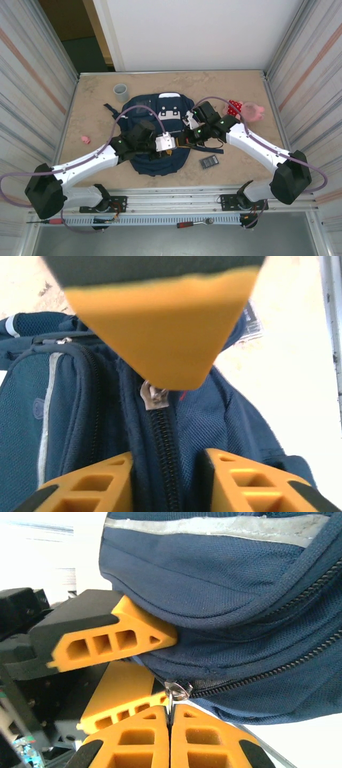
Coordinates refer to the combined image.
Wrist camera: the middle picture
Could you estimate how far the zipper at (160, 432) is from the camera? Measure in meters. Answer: 0.082 meters
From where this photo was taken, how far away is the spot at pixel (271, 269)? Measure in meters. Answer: 0.284 meters
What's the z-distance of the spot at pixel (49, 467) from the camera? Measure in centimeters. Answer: 10.0 centimeters
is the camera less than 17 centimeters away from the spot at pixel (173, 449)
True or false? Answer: true
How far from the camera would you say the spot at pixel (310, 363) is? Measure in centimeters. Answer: 23.1 centimeters
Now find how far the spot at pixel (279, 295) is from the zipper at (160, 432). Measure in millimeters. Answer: 271 millimeters
